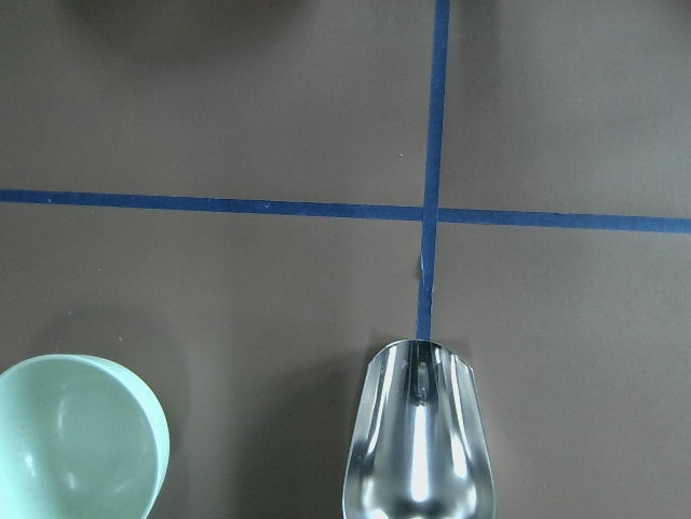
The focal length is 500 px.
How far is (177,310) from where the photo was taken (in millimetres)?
375

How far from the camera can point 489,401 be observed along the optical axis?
35.6 cm

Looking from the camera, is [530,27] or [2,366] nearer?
[530,27]

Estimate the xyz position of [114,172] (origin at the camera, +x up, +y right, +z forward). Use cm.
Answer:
(6.4, -17.5, 37.7)

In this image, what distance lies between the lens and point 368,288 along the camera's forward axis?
1.184 feet

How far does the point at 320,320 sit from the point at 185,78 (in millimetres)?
205

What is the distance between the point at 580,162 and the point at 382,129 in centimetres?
13.9

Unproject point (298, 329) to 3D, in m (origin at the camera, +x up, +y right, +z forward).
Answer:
(-0.052, -0.035, 0.367)

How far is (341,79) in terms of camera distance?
1.179ft

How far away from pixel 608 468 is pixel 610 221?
0.172 meters

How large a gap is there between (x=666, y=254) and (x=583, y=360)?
92mm

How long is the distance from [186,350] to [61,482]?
135 millimetres

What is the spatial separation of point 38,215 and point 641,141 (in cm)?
44.4

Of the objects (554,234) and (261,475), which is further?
(261,475)

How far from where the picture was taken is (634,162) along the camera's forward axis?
34.2 centimetres

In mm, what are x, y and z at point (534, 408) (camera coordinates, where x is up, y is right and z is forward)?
(-106, 133, 353)

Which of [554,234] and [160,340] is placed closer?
[554,234]

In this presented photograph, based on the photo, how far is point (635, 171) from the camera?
34.2 centimetres

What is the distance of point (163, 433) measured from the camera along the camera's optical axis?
358 millimetres

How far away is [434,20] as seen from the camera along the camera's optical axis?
13.88 inches

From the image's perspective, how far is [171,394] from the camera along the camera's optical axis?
1.238ft
